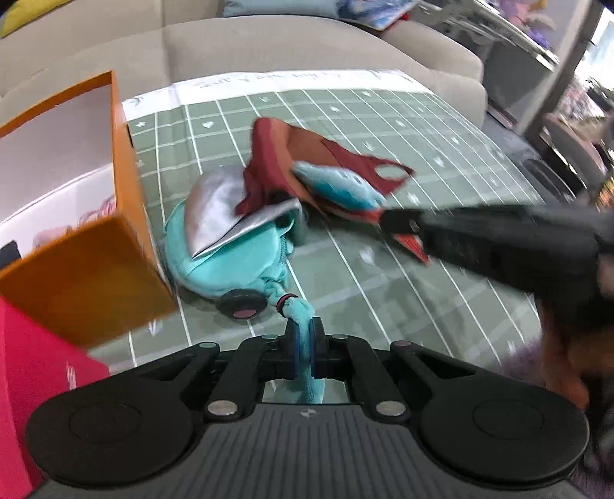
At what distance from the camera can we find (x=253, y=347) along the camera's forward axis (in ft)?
0.296

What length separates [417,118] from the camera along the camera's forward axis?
0.415 metres

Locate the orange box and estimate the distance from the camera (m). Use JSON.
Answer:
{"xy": [96, 265], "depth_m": 0.112}

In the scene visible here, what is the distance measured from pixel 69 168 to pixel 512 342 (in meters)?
0.496

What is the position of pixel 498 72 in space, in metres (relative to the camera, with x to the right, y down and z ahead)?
(1.341, -1.290, 1.369)

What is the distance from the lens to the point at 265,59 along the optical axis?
0.475 meters

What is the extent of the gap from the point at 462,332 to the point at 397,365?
17.7 cm

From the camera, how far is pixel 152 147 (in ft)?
0.949

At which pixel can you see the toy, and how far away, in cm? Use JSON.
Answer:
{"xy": [338, 184], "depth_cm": 21.4}

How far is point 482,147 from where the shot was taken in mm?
408

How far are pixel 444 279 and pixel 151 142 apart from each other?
1.176 feet

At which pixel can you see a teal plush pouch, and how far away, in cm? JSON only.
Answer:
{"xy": [230, 265], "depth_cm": 17.4}

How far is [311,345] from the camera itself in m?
0.109

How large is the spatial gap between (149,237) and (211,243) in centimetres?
4.5

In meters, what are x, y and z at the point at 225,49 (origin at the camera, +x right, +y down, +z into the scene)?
(-0.178, -0.448, 0.488)

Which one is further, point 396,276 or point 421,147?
point 421,147

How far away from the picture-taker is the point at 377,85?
1.524ft

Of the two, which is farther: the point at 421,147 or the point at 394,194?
the point at 421,147

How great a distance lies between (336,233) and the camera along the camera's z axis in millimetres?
253

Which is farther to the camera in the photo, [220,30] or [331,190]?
[220,30]
